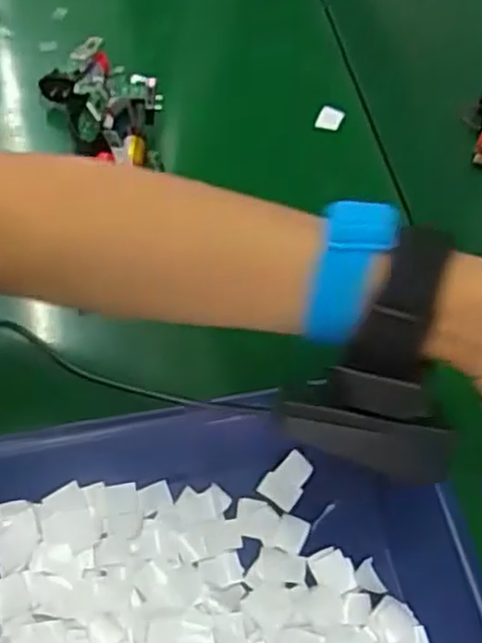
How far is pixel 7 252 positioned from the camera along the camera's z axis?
301mm

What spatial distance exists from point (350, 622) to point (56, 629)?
0.141 m

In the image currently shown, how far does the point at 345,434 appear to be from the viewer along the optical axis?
37.8 centimetres

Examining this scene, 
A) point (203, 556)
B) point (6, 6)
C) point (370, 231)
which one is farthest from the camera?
point (6, 6)

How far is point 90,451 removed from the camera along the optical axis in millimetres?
352

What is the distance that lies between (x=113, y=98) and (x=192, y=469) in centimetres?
24.4

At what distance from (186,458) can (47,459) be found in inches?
2.77

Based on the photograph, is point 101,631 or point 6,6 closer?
point 101,631

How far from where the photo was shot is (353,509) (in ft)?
1.219

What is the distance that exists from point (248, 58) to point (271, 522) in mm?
353

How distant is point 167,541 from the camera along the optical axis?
34.9 centimetres

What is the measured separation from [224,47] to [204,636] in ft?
1.378

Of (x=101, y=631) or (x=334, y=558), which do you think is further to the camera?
(x=334, y=558)

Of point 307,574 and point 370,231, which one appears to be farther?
point 307,574

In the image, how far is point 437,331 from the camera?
11.35 inches

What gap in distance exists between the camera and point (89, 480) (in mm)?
354

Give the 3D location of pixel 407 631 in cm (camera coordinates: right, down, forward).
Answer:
(8.0, 14.8, 33.7)

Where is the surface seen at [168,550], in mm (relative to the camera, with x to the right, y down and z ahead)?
(-35, 114, 347)

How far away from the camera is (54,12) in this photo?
0.551 meters

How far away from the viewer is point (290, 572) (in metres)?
0.351

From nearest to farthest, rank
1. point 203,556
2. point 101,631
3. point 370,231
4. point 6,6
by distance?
point 370,231
point 101,631
point 203,556
point 6,6

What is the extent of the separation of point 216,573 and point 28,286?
0.538 feet

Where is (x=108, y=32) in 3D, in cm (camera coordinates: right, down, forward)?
(-9.8, -20.7, 55.4)
